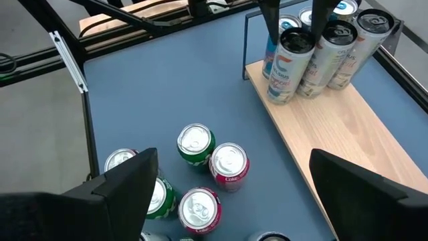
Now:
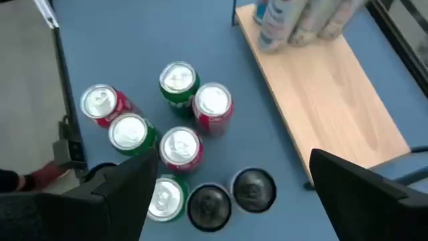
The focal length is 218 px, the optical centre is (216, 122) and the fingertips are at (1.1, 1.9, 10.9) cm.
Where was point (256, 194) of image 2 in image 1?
out of view
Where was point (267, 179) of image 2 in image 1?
out of view
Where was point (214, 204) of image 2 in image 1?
out of view
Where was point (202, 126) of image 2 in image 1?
[219, 184]
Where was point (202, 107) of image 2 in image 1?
[218, 167]
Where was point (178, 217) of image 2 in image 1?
out of view
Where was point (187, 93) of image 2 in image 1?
[203, 153]
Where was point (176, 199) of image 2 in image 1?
out of view
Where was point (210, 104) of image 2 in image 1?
[226, 164]
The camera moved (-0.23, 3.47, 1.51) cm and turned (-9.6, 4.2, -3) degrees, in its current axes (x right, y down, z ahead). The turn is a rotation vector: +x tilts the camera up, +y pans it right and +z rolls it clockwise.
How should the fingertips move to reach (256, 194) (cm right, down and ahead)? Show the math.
Match in image 1: out of view, so can't triangulate
Depth by eye ≈ 26.4 cm
Right of the camera = (x − centre x) × depth ÷ focal length = (256 − 216) × 26.4 ÷ 218 = 4.8 cm
Down from the camera = (y − centre y) × depth ÷ focal length = (194 − 122) × 26.4 ÷ 218 = 8.7 cm
Offset = (right, down, depth) − fingertips = (4.8, 8.7, 26.4) − (1.1, 1.9, 10.9) = (3.7, 6.8, 15.5) cm
Between the fingers? no
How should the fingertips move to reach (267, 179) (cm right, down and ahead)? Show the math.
Match in image 1: out of view, so can't triangulate
Depth by eye ≈ 26.9 cm
Right of the camera = (x − centre x) × depth ÷ focal length = (267 − 216) × 26.9 ÷ 218 = 6.3 cm
Down from the camera = (y − centre y) × depth ÷ focal length = (179 − 122) × 26.9 ÷ 218 = 7.0 cm
Offset = (right, down, depth) − fingertips = (6.3, 7.0, 26.9) − (1.1, 1.9, 10.9) = (5.2, 5.1, 16.0) cm
Between the fingers? no
